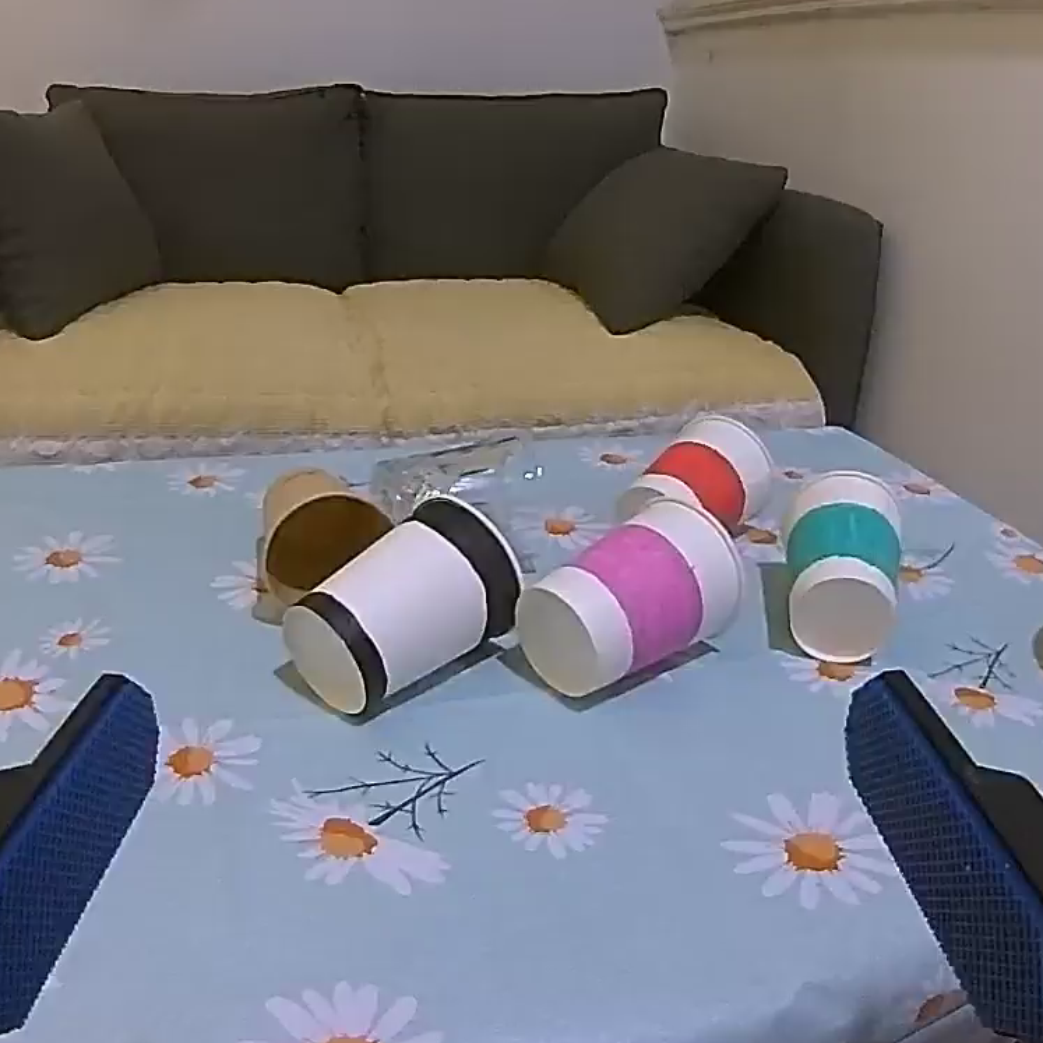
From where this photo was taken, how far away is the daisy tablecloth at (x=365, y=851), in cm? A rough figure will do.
28
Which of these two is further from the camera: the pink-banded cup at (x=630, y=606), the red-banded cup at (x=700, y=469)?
red-banded cup
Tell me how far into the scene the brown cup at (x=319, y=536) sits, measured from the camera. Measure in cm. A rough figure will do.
43
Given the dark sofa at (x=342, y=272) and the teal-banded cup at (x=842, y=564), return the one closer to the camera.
teal-banded cup
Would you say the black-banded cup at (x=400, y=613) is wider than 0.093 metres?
no
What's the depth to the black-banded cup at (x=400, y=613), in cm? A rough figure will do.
35
